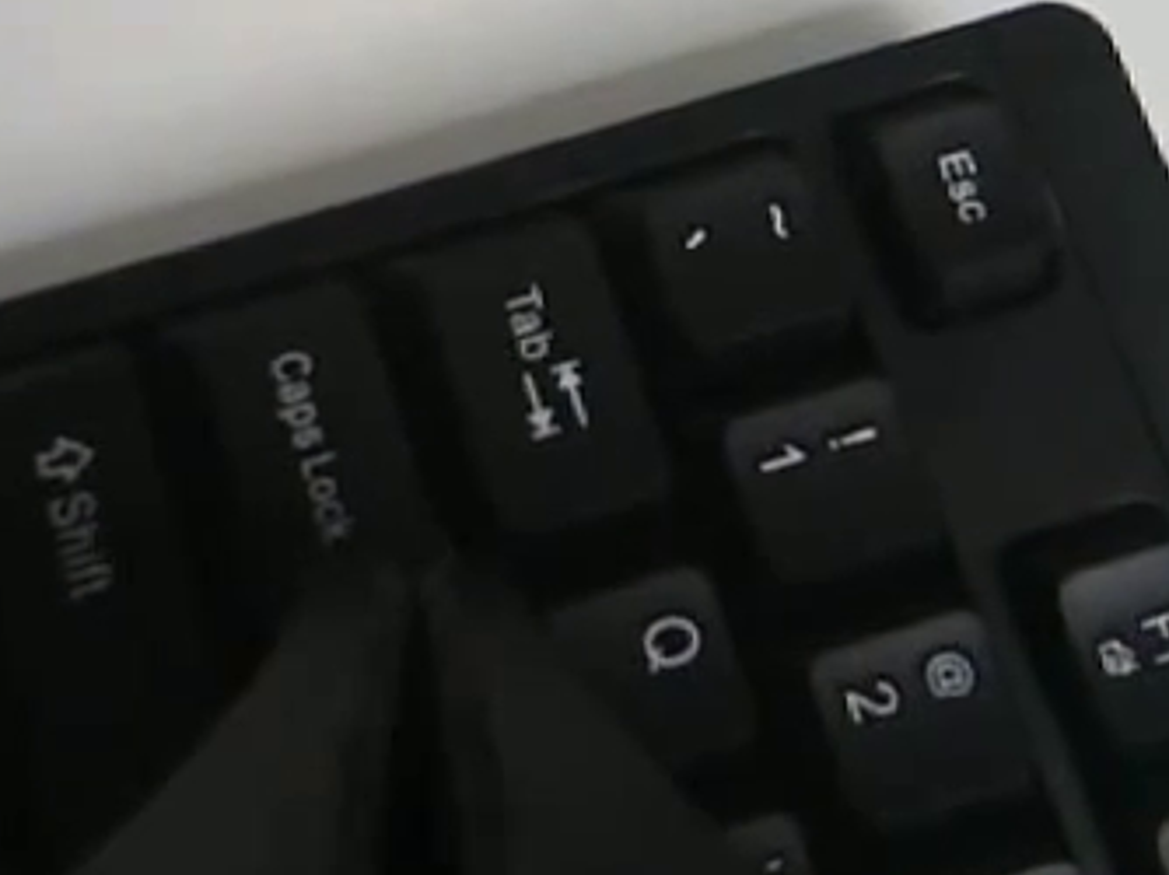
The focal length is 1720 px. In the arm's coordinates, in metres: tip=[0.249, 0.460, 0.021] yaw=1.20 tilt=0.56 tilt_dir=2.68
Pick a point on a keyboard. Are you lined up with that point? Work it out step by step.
Keyboard: at (831, 386)
Where the gripper would land: (379, 748)
Offset right in the picture ≈ 0.034 m
Offset up in the picture ≈ 0.029 m
Picture right, in the arm's axes = (cos(yaw), sin(yaw)) = (cos(1.20), sin(1.20)) = (0.362, 0.932)
Picture up, in the arm's axes = (-sin(yaw), cos(yaw)) = (-0.932, 0.362)
Move = offset right * picture right + offset up * picture up = 0.034 * (0.362, 0.932) + 0.029 * (-0.932, 0.362) = (-0.015, 0.042) m
Target = tip + move = (0.249, 0.460) + (-0.015, 0.042) = (0.234, 0.502) m
Length of the move = sqrt((-0.015)^2 + 0.042^2) = 0.045 m
Lined up (within 0.02 m)? 0.045 >= 0.02, so no
